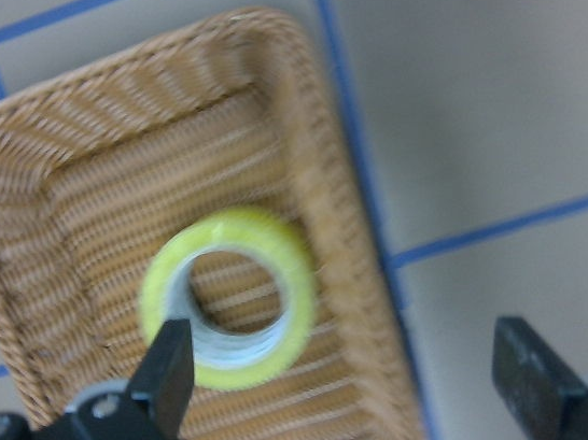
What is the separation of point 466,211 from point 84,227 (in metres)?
0.279

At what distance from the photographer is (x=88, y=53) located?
357mm

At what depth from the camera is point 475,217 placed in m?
0.363

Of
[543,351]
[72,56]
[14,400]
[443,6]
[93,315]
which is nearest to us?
[543,351]

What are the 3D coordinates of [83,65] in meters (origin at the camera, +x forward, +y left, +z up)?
(0.359, 0.150, 0.111)

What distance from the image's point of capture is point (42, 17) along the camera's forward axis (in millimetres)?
355

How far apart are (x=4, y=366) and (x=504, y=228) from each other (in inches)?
15.73

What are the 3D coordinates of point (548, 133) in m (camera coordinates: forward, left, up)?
(0.348, -0.179, 0.061)

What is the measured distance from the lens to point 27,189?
1.179ft

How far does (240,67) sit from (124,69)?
7.1cm

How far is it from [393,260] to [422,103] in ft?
0.379

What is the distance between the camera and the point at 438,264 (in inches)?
14.61

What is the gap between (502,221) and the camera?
362mm

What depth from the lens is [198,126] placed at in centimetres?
35.4

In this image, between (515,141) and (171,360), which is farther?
(515,141)

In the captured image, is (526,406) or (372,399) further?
(372,399)

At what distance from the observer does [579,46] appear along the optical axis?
1.102 feet

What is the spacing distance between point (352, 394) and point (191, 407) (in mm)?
123

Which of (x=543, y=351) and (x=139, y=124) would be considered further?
(x=139, y=124)

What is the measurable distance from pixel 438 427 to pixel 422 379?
0.043 meters

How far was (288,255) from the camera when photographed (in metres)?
0.317

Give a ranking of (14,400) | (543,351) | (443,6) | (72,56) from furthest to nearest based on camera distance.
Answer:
(14,400), (72,56), (443,6), (543,351)

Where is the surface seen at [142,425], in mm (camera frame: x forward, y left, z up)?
(95, 28, -38)
